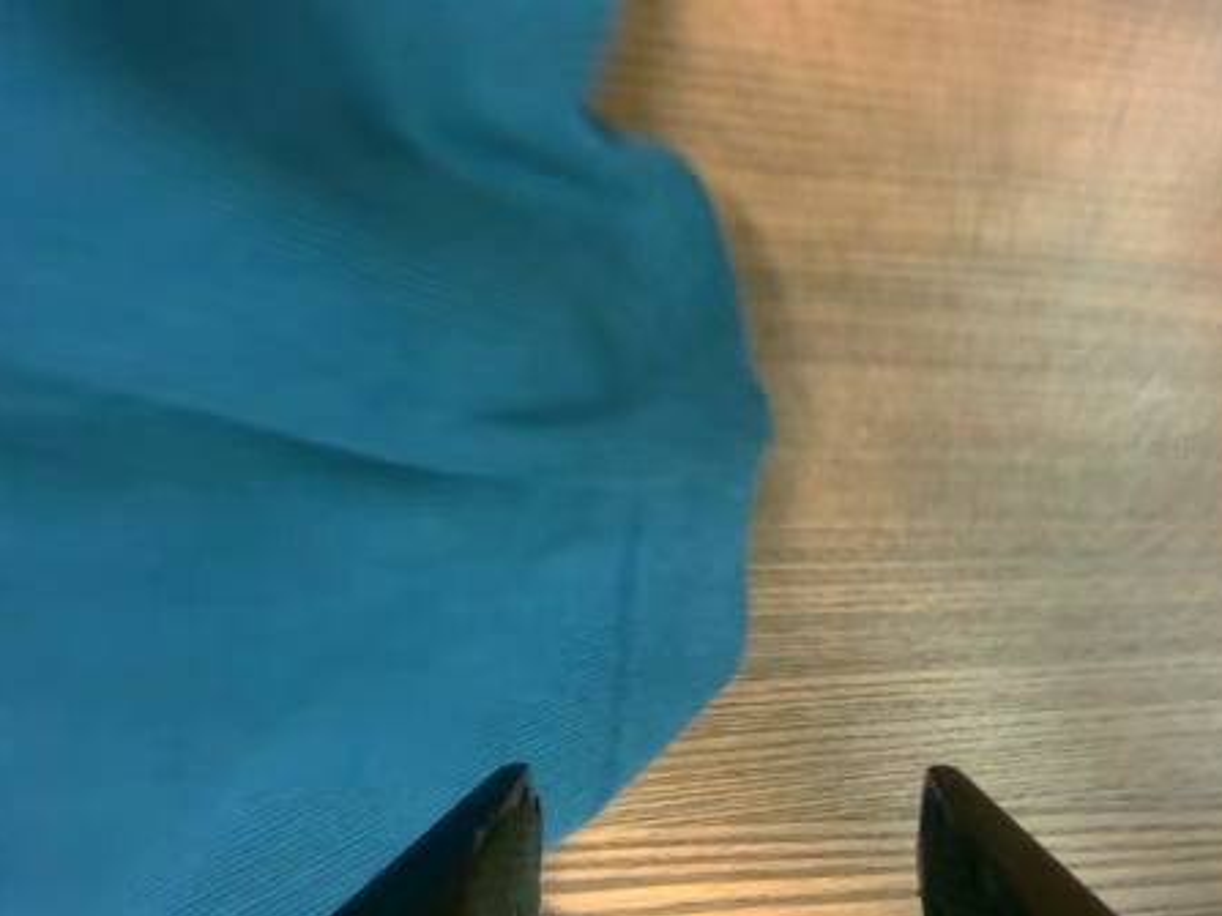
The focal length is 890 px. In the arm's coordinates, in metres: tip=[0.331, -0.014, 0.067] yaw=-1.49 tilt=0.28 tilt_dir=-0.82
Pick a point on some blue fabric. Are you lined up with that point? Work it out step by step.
Blue fabric: pixel (313, 411)
Spot straight below the gripper: (641, 552)
Offset right in the image: about -0.055 m
Offset up in the image: about 0.030 m
Image right, in the arm's axes = (cos(yaw), sin(yaw)) = (cos(-1.49), sin(-1.49)) = (0.081, -0.997)
Image up, in the arm's axes = (-sin(yaw), cos(yaw)) = (0.997, 0.081)
Move = offset right * image right + offset up * image up = -0.055 * (0.081, -0.997) + 0.030 * (0.997, 0.081) = (0.025, 0.057) m
New position = tip + move = (0.331, -0.014) + (0.025, 0.057) = (0.356, 0.043) m
Length of the move = sqrt(0.025^2 + 0.057^2) = 0.062 m
Lined up (within 0.02 m)? 0.062 >= 0.02, so no
